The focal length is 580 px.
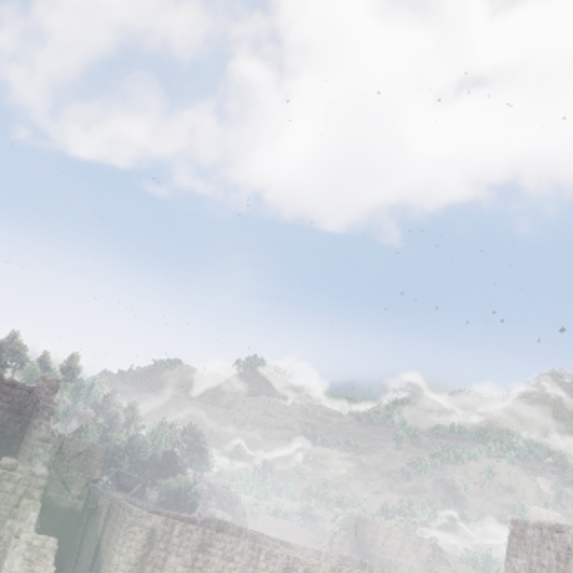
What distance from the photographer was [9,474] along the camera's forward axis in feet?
73.8

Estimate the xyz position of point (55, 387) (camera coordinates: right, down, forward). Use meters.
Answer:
(-13.94, 6.13, 32.48)

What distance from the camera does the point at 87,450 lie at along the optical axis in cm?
4451

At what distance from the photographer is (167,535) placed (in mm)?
27831

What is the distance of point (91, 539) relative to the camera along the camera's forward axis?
1276 inches

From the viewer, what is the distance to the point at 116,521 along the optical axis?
29.2 metres

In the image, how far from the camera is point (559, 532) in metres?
31.2

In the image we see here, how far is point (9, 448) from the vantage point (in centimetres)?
3075

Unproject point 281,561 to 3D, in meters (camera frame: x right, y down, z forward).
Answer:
(-0.41, 14.84, 30.29)

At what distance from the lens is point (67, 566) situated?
35653 millimetres

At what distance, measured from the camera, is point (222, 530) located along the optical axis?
38.8 m
